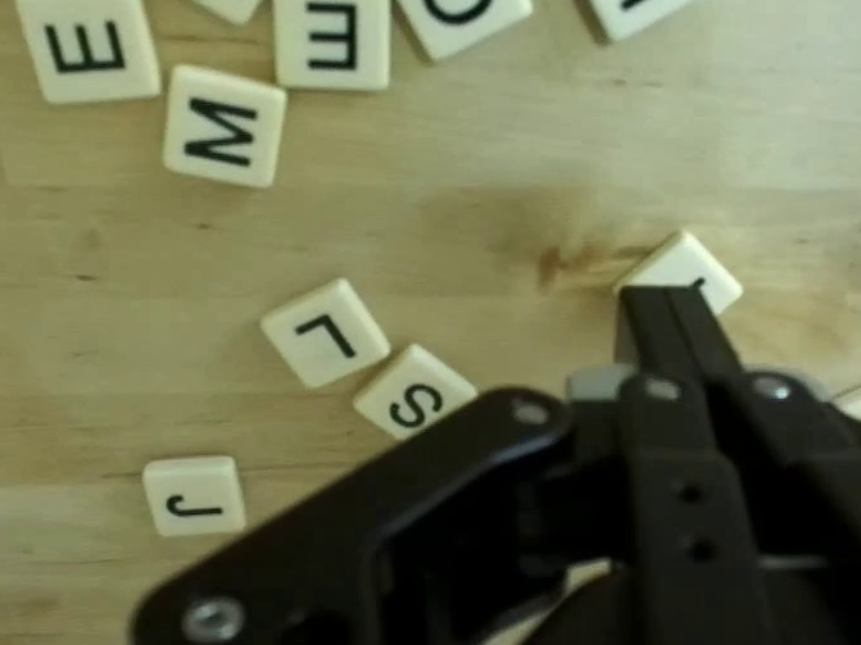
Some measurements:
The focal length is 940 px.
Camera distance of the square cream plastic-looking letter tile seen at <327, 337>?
The depth is 18.2 centimetres.
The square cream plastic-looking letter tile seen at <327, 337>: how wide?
Something like 1.9 centimetres.
